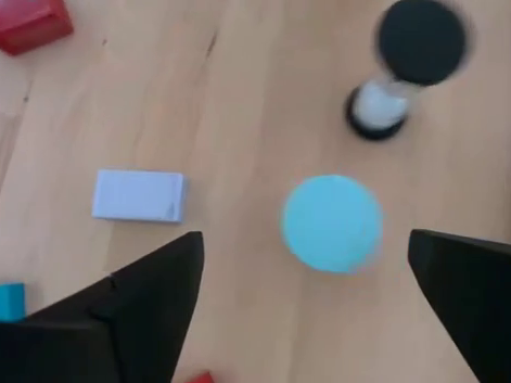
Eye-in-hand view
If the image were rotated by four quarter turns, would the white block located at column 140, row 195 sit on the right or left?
Left
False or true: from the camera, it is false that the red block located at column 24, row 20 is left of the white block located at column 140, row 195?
False
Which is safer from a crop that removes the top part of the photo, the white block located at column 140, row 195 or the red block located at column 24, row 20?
The white block
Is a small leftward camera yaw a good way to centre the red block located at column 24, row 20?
Yes
